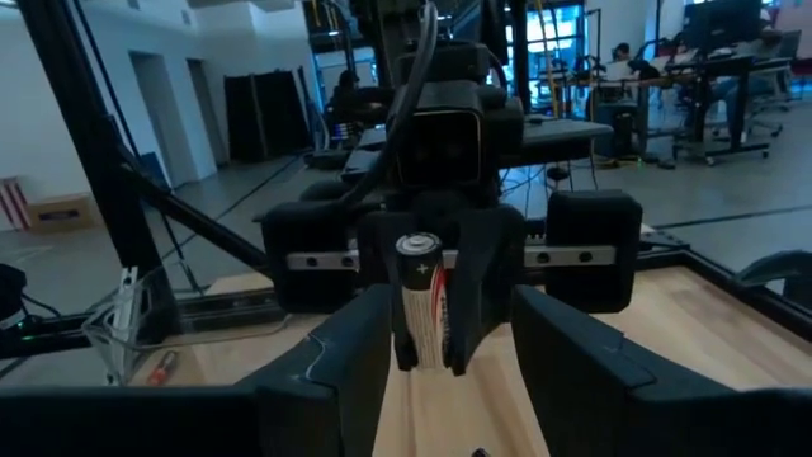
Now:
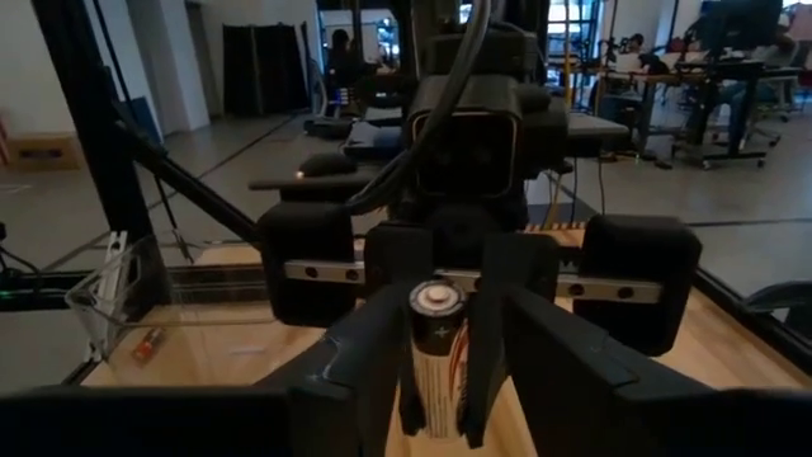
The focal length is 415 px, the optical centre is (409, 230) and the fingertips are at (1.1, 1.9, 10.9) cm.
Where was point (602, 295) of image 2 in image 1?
[565, 260]
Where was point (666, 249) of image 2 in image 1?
[613, 214]
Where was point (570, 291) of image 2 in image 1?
[538, 259]
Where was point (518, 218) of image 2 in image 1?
[490, 200]
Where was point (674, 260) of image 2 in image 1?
[622, 224]
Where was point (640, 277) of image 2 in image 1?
[597, 243]
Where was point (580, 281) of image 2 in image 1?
[545, 249]
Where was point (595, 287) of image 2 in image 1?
[559, 254]
